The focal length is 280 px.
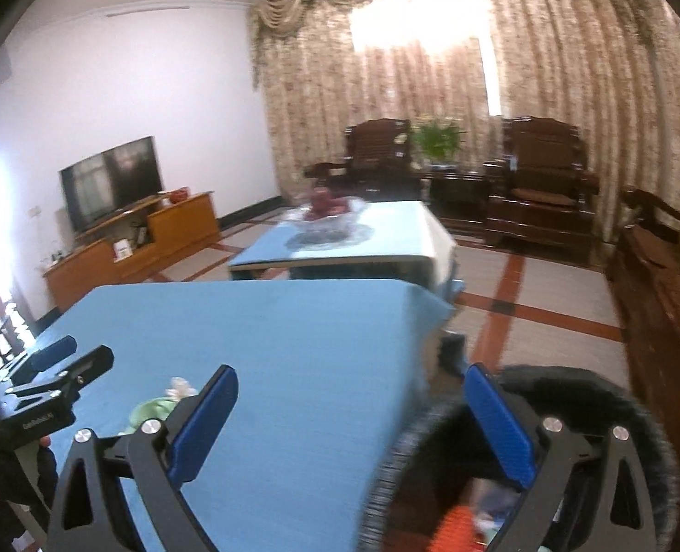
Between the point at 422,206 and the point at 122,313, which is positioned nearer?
the point at 122,313

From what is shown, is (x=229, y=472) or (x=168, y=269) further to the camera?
(x=168, y=269)

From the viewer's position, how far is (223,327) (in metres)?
0.49

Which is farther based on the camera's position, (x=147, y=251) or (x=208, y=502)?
(x=147, y=251)

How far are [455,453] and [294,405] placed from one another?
197mm

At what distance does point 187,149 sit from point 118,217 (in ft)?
4.11

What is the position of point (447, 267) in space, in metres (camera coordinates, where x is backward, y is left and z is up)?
(-1.098, -0.437, 0.037)

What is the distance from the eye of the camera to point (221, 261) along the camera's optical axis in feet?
7.76

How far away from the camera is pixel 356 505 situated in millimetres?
192

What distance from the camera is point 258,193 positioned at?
380.4 centimetres

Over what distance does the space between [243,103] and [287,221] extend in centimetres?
354.3

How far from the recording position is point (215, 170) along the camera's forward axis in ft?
10.46

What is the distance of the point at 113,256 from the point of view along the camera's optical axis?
2.12 m

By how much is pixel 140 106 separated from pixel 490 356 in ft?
12.46

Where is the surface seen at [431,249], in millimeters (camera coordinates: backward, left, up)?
(-666, -225, 66)

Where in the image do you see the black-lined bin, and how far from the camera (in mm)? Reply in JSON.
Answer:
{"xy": [576, 393], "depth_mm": 210}

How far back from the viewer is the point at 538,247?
1.65 m

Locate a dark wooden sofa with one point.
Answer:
[663,294]

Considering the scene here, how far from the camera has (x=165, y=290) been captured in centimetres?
69.5
